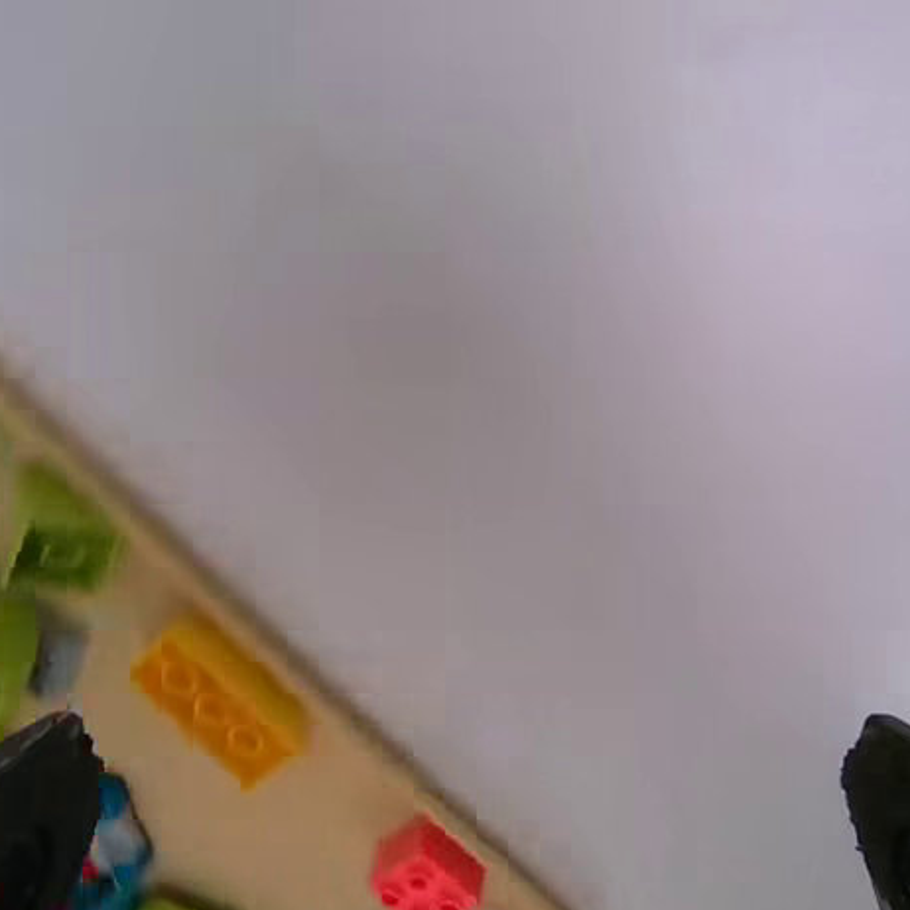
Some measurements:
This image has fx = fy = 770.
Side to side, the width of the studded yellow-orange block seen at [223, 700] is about 3.7cm.
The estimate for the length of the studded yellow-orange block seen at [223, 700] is 6.1cm.
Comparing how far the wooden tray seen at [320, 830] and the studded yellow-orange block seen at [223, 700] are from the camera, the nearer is the studded yellow-orange block.
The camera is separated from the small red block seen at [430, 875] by 28.3cm.
